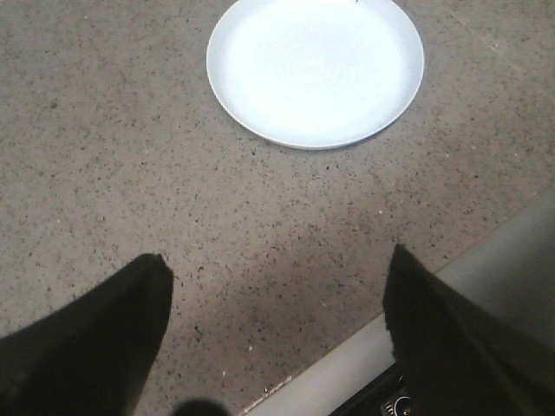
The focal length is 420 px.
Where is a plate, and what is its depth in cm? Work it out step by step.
Pixel: (315, 74)
Opposite edges: (207, 74), (422, 74)
Span in pixels = 422 - 207 = 215 px
Real span ~ 17.9 cm
Depth = focal length * real span / span in pixels = 420 * 17.9 / 215 = 35.0 cm
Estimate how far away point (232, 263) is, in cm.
30.9
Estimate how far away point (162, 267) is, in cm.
10.9
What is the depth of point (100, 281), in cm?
30.7
